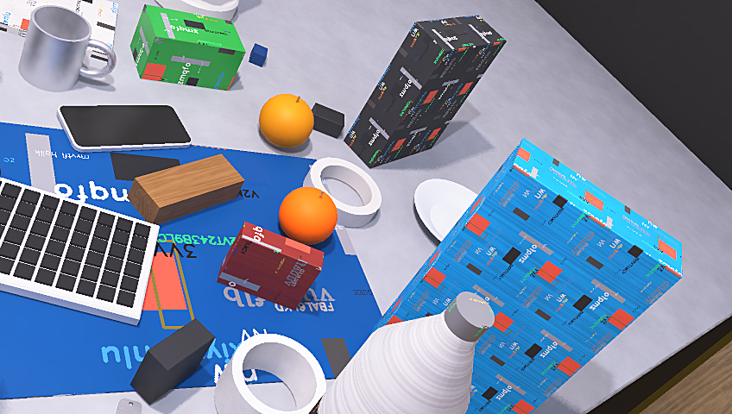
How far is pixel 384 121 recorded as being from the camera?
3.626 feet

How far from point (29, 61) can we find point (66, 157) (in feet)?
0.441

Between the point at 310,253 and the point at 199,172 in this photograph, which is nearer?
the point at 310,253

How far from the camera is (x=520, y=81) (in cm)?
160.9

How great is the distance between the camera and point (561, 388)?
3.300 feet

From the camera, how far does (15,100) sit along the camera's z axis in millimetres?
908

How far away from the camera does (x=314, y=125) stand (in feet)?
3.742

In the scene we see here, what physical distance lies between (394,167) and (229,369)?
1.690 ft

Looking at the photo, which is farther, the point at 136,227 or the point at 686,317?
the point at 686,317

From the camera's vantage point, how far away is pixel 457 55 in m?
1.050

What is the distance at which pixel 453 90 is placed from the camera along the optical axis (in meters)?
1.138

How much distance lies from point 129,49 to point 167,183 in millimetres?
288

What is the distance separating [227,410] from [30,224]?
10.54 inches

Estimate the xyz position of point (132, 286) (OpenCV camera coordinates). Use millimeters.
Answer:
(-230, 79, 779)

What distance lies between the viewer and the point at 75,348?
0.723 meters

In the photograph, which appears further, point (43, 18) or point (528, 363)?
point (43, 18)

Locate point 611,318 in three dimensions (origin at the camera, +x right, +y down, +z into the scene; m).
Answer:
(0.231, 0.105, 0.744)
